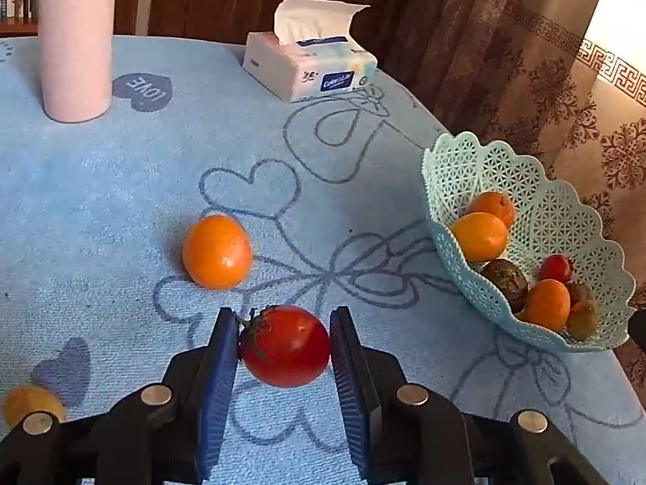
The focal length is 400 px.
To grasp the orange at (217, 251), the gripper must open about 0.038 meters.
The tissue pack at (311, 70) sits 0.386 meters from the camera.
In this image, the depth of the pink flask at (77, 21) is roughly 0.245 meters.
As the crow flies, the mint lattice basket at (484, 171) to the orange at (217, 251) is 0.259 meters.
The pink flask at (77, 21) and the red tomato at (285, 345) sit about 0.274 meters from each other.
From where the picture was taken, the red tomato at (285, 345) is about 0.113 meters away.
